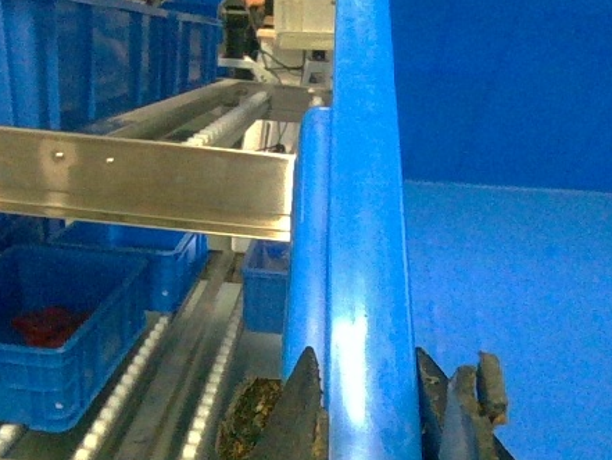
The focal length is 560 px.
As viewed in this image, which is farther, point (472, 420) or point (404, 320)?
point (404, 320)

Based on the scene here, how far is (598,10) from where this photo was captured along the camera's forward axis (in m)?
0.227

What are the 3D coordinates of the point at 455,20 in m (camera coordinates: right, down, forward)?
(0.062, -0.087, 0.233)

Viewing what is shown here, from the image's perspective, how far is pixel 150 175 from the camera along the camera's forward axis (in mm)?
588

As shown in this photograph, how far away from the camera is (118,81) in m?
0.800

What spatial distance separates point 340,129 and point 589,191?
0.838 feet

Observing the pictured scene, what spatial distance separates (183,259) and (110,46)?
0.660 meters

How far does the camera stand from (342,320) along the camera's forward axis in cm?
9.7

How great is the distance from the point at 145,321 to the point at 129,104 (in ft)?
1.830

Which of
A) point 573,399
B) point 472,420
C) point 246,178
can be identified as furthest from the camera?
point 246,178

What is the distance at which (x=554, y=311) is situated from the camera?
0.923 feet

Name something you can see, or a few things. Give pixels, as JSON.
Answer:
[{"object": "blue box", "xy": [7, 332]}]

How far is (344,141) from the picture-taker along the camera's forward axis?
123 mm

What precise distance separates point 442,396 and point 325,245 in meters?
0.044

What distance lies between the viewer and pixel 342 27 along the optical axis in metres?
0.151

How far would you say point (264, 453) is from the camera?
2.87 inches

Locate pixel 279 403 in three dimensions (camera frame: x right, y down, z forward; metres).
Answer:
(-0.004, 0.025, 0.082)

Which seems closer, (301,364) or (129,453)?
(301,364)
